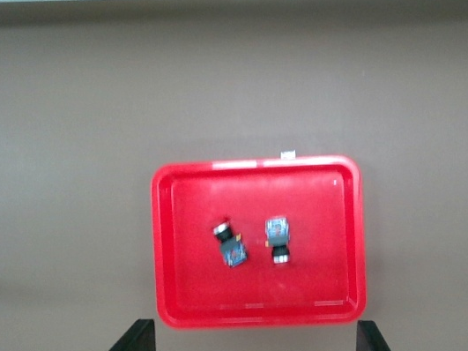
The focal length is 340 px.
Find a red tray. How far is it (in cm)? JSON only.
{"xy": [315, 190], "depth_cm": 56.1}
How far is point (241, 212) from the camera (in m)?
0.565
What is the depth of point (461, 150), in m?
0.555
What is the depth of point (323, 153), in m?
0.563
